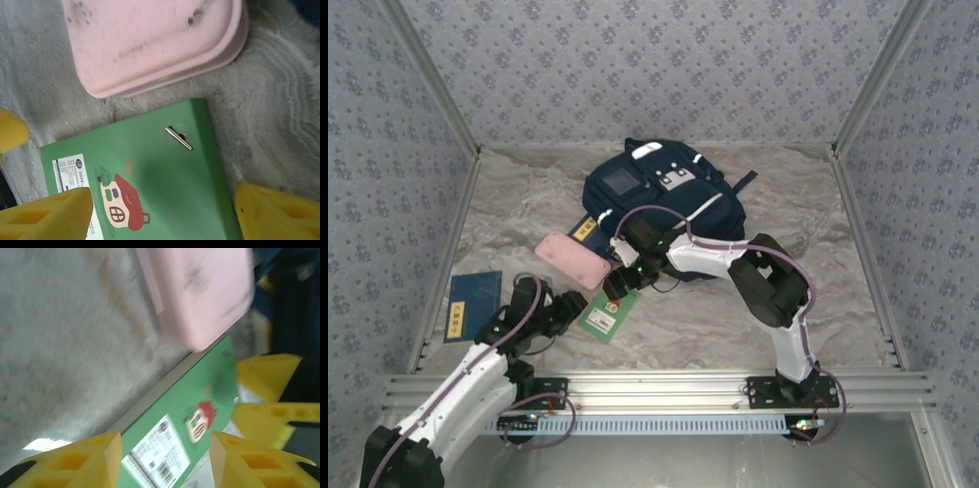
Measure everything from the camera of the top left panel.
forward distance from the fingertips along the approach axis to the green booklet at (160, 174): 1.0 cm
